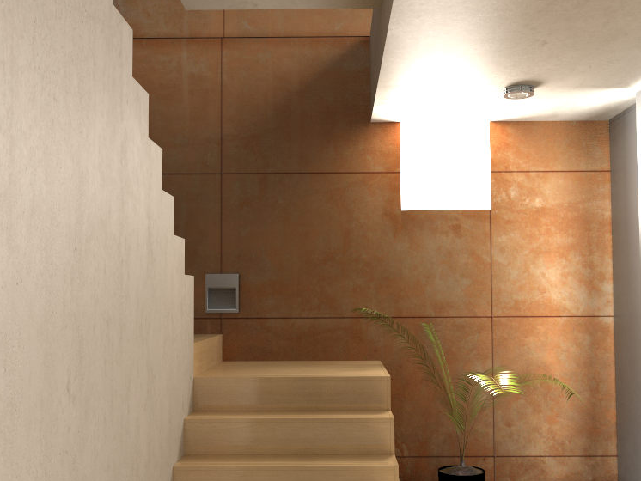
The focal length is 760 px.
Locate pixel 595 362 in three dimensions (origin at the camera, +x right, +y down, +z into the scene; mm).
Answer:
(1818, 811, 5001)

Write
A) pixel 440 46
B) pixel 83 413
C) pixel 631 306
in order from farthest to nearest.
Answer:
pixel 631 306
pixel 440 46
pixel 83 413

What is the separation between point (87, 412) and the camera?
2344 millimetres

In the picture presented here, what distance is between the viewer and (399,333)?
4674mm

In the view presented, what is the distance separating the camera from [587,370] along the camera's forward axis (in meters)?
5.00

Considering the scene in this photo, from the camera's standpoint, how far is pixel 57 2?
2.14 m

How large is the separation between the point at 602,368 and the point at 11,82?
14.0 feet

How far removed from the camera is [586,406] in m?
4.98

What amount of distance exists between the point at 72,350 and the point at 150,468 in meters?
1.09

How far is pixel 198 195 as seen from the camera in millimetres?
5145

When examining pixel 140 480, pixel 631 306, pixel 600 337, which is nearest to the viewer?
pixel 140 480

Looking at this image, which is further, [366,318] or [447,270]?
[447,270]

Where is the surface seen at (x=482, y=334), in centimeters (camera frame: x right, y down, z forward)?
(108, 63, 503)

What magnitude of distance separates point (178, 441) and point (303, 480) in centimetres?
64

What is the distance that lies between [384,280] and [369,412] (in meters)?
1.30

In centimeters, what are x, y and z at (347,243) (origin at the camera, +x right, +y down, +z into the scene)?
(18, 2, 510)

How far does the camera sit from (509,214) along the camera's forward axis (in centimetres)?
508

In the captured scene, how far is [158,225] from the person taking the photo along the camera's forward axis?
10.8 feet

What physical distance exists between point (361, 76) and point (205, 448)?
2.69 m

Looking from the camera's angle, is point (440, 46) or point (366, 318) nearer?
point (440, 46)

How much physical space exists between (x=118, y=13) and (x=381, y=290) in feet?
9.29

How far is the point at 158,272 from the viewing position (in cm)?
329

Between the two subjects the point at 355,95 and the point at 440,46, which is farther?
the point at 355,95
